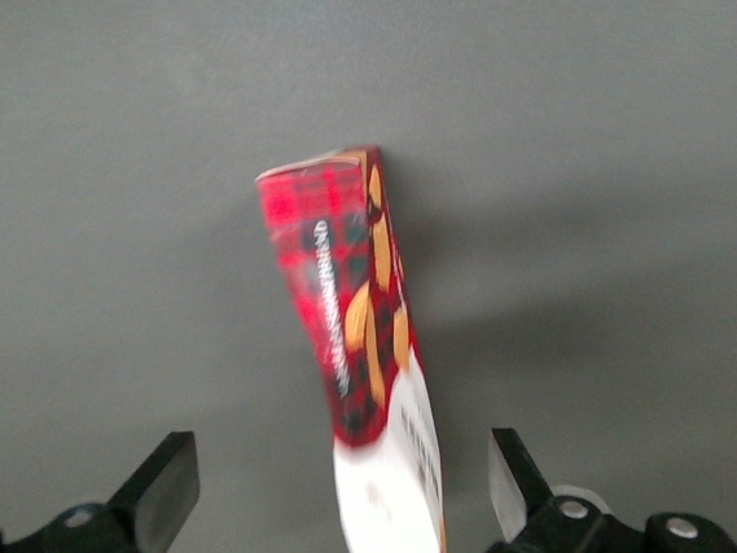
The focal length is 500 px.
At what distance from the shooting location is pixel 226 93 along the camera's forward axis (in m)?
0.284

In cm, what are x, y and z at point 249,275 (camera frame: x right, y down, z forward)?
(-7.3, -0.1, 31.0)

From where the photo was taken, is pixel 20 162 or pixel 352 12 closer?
pixel 352 12

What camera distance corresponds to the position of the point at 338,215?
191 millimetres

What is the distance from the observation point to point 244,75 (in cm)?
28.1

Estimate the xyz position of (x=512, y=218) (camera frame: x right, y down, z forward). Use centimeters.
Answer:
(8.5, -3.4, 29.4)

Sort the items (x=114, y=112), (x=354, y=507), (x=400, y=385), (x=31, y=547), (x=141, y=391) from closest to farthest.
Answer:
(x=31, y=547), (x=354, y=507), (x=400, y=385), (x=114, y=112), (x=141, y=391)

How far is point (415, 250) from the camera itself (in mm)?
301

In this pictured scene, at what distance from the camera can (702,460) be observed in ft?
1.077

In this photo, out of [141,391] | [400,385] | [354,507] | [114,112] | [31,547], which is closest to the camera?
[31,547]

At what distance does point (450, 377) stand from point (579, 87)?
0.187 meters

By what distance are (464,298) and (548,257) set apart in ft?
0.183

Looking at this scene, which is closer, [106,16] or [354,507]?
[354,507]

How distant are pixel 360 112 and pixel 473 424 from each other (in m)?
0.209

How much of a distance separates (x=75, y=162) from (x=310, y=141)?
0.461 ft

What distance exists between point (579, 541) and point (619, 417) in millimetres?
265

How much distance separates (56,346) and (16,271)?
53 mm

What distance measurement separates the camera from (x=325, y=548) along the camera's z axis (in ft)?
1.178

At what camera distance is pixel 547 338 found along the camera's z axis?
0.312m

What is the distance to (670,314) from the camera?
304mm

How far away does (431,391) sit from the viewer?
324 millimetres

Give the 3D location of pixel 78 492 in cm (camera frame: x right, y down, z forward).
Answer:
(-20.4, 15.2, 35.6)

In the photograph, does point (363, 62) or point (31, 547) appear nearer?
point (31, 547)
